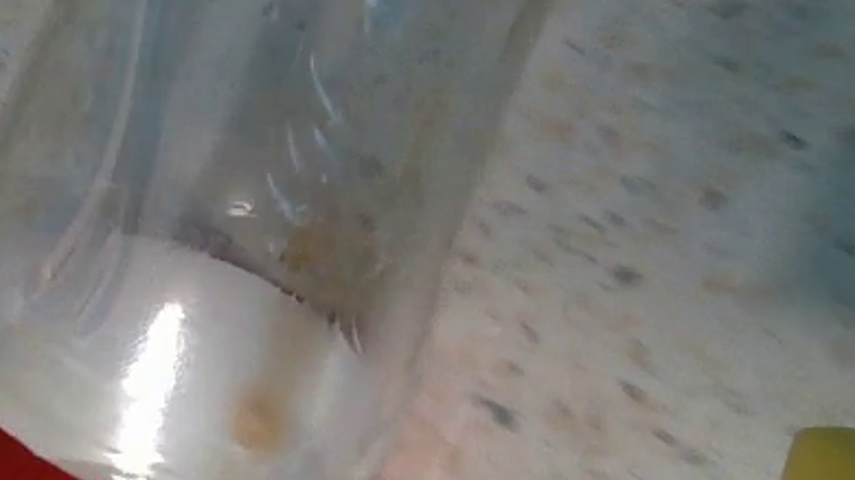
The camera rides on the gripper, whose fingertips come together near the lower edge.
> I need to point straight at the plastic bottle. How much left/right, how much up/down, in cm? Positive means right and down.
-0.9, -0.9
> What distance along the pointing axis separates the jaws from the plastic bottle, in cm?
5.5
